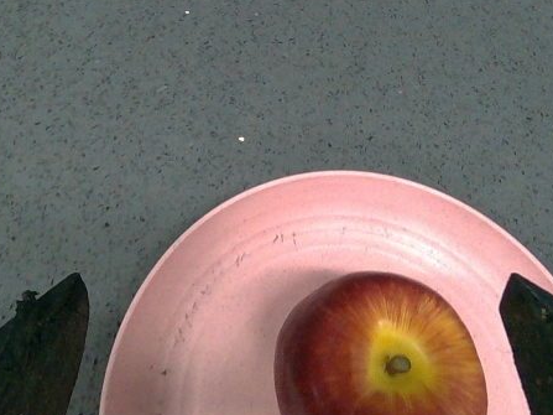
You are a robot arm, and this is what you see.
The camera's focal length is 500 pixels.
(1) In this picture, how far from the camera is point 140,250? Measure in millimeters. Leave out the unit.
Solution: 249
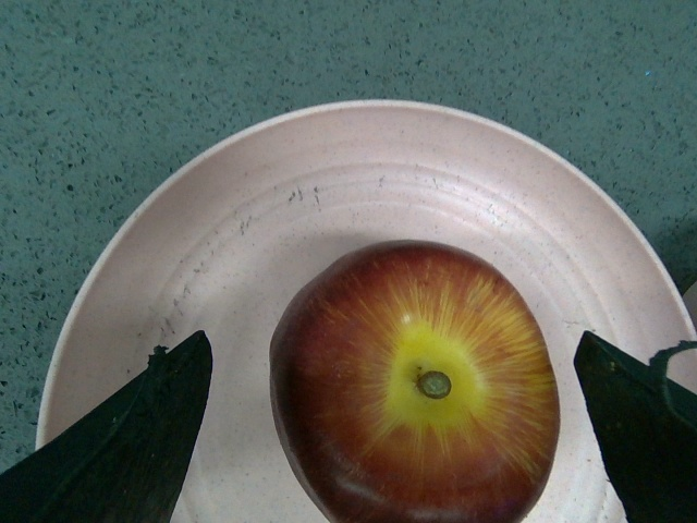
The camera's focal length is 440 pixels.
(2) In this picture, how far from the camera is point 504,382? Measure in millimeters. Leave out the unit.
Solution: 96
